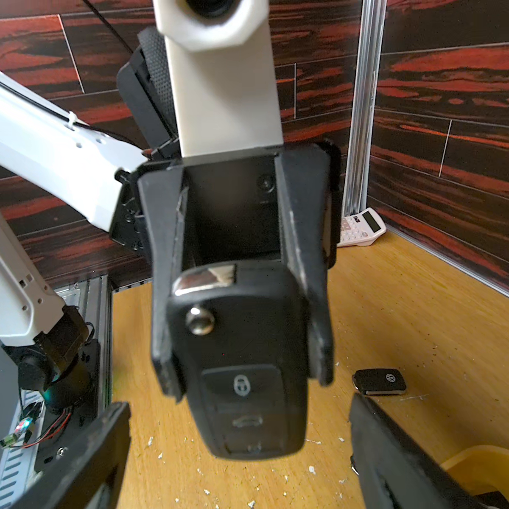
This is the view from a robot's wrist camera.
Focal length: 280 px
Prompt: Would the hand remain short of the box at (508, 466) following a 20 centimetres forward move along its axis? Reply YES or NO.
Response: NO

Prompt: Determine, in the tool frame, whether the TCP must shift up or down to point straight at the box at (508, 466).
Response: down

